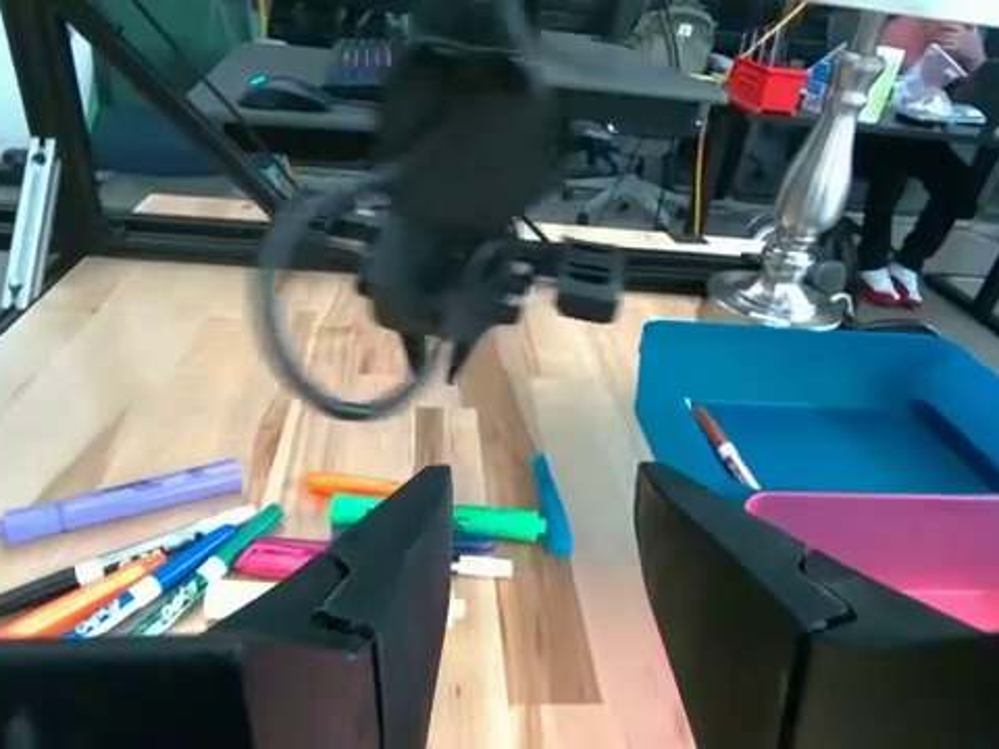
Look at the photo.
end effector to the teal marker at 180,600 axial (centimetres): 16.6
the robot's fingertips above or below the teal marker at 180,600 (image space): above
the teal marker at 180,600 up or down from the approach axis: down
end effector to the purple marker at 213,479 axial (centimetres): 24.2
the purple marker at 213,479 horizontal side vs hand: left
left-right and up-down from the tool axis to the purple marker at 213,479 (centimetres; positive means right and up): -16.8, -13.6
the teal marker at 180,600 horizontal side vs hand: left
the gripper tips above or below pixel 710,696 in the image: above
